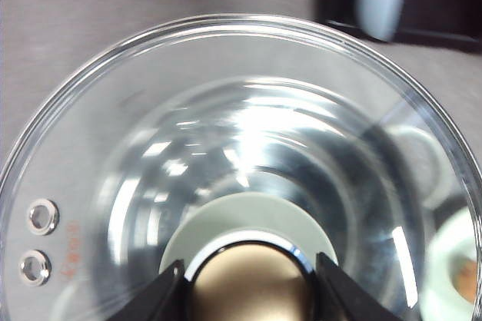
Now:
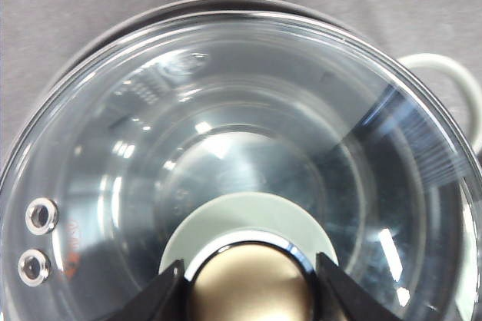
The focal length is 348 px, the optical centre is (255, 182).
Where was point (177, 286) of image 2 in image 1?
on the gripper
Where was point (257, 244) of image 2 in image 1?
moved
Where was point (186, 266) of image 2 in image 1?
moved
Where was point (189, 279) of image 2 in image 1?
moved
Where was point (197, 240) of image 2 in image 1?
moved
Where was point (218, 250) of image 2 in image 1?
moved
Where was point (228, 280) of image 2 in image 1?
moved
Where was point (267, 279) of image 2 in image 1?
moved
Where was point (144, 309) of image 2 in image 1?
on the gripper
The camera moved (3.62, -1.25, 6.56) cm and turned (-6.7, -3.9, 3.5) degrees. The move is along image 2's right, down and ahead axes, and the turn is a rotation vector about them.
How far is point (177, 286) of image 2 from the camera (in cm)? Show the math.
In image 1: it moves with the camera, so can't triangulate
Depth by eye ~ 10.8 cm
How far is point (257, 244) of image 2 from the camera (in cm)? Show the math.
In image 1: it moved, so can't triangulate
Depth by eye ~ 11.4 cm
